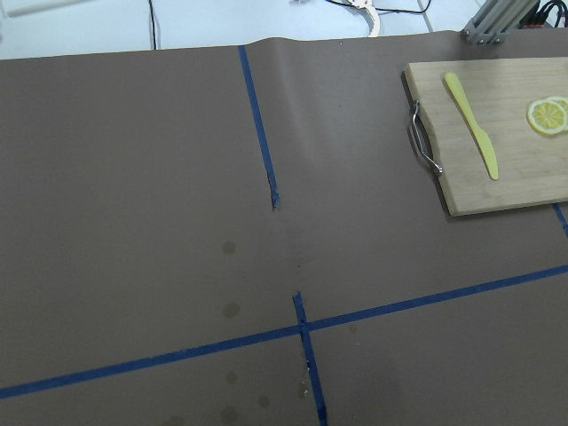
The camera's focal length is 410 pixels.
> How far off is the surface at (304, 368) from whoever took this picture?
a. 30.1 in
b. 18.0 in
b.
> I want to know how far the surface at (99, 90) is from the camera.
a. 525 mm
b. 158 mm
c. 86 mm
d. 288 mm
a.
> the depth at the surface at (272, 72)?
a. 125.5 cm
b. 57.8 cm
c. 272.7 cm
b.
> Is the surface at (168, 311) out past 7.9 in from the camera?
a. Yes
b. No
a.
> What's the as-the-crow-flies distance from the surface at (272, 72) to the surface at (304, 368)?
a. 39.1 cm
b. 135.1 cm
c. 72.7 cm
a.
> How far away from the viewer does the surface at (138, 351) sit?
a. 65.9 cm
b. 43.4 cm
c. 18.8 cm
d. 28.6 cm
b.
